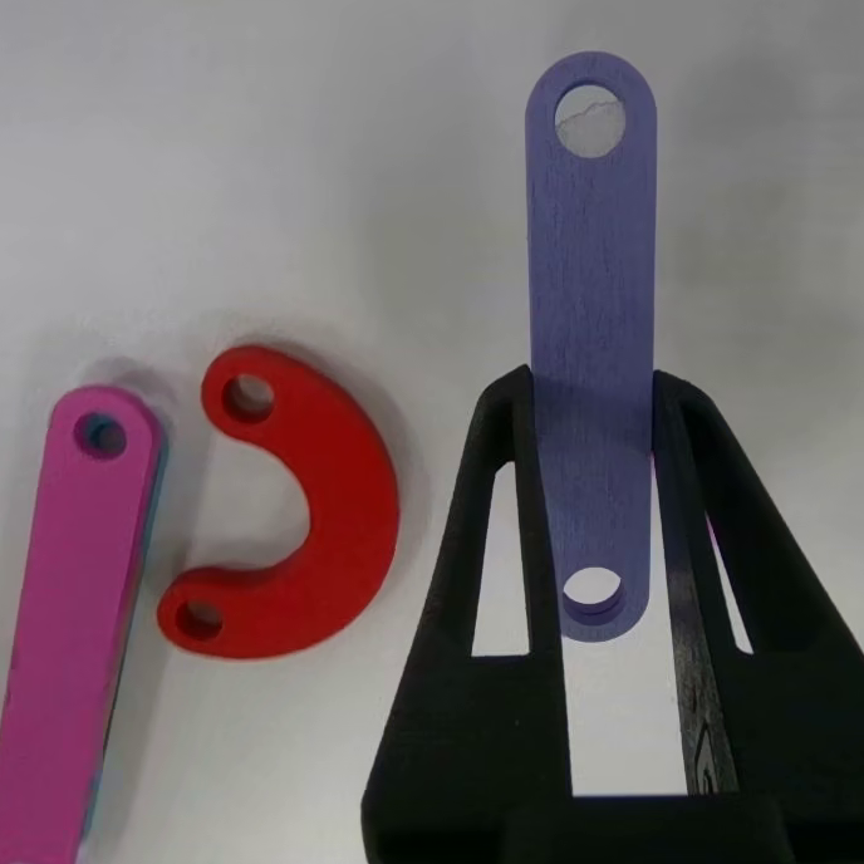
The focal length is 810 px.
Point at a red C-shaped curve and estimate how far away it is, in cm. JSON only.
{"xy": [263, 612], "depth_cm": 17.1}
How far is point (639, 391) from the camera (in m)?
0.123
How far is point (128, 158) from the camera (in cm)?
14.9
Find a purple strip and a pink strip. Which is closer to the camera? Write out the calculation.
Purple strip: pixel (592, 195), depth ~ 11.4 cm
Pink strip: pixel (96, 484), depth ~ 15.6 cm
Compare the depths: 11.4 < 15.6
Answer: purple strip
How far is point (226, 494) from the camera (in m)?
0.169
